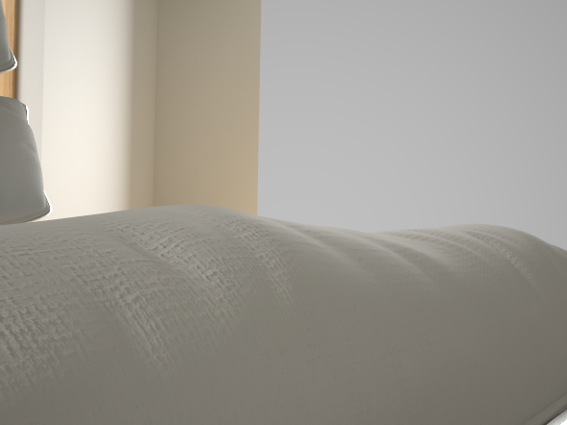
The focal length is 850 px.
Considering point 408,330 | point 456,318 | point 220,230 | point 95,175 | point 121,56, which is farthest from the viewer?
point 121,56

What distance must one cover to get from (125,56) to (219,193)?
3.97 feet

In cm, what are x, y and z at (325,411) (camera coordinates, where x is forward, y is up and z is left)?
(20, -5, -1)

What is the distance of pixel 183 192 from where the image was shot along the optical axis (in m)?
6.01

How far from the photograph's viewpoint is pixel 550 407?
37 cm

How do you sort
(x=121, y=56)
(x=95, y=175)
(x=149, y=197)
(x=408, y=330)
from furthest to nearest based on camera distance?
(x=149, y=197) > (x=121, y=56) > (x=95, y=175) > (x=408, y=330)

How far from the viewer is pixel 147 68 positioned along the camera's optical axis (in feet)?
19.1

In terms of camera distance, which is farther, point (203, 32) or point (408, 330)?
point (203, 32)

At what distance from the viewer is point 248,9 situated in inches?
236

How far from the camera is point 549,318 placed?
1.29 ft

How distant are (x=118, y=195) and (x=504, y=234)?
4.86 m

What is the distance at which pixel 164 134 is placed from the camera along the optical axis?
6.03m

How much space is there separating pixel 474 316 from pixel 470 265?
0.04 m

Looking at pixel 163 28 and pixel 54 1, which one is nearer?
pixel 54 1

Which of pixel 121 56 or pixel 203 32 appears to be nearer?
pixel 121 56

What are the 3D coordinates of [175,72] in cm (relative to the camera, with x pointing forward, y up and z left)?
(604, 99, 76)

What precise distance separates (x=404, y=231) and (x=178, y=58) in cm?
582

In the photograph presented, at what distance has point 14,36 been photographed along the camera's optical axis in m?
3.93

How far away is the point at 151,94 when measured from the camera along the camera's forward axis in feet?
19.5

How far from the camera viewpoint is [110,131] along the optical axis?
499cm

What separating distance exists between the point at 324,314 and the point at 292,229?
0.14ft

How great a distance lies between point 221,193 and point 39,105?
7.17ft

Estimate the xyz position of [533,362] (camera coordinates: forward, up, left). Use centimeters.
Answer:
(35, -6, -10)
